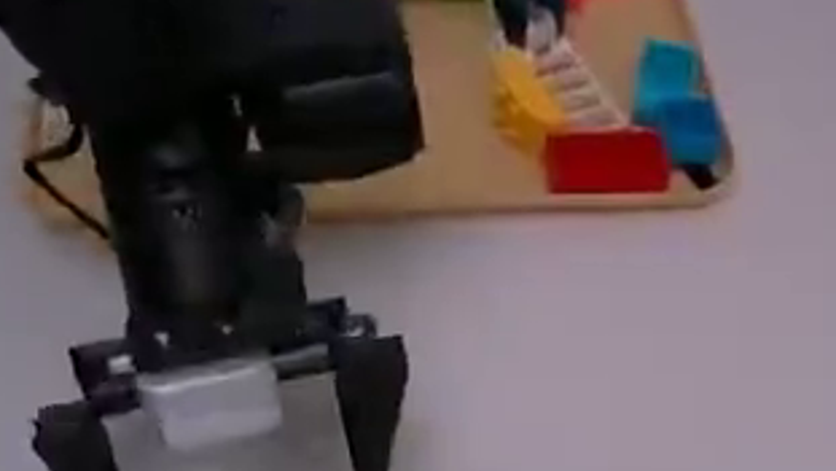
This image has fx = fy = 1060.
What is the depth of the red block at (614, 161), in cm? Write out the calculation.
Real span ≈ 6.6 cm
Edges: (544, 166), (664, 158)
Span in the image = √((664 - 544)² + (166 - 158)²) = 120 px
Distance = focal length × real span / span in the image = 1060 × 6.6 / 120 = 58.3 cm
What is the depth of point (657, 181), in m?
0.573
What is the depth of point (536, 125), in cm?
57.1
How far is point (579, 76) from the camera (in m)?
0.609
